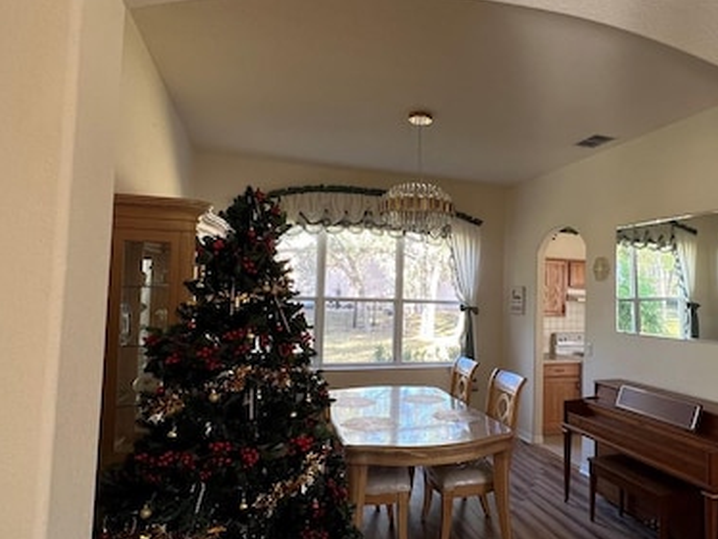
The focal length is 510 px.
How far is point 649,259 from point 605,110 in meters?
1.11

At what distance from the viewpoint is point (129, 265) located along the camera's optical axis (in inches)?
92.6

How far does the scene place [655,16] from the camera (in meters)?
1.44

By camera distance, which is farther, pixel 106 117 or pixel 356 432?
pixel 356 432

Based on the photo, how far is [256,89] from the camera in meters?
3.29

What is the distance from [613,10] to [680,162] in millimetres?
2229

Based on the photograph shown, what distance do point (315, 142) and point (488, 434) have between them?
2.74m

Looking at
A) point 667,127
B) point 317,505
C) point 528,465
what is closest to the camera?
point 317,505

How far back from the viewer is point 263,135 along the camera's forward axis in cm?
426

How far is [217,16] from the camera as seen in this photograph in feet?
7.97

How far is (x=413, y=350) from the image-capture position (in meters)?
5.42

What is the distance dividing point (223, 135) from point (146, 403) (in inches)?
120

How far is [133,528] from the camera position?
1.62m

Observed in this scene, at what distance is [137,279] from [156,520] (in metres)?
1.10

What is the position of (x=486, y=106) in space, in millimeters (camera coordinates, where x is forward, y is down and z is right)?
(3194, -1044, 835)

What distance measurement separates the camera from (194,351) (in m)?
1.71

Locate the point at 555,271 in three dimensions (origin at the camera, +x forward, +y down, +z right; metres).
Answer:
(5.75, 0.02, 2.34)

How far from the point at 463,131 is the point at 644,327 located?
1.93 metres

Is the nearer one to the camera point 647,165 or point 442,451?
point 442,451

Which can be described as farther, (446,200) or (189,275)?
(446,200)

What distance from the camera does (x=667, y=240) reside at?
127 inches

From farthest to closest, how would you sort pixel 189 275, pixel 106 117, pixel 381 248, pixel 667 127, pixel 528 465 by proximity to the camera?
pixel 381 248 → pixel 528 465 → pixel 667 127 → pixel 189 275 → pixel 106 117

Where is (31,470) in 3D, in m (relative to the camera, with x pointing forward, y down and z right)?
(1.03, 0.36, -0.57)
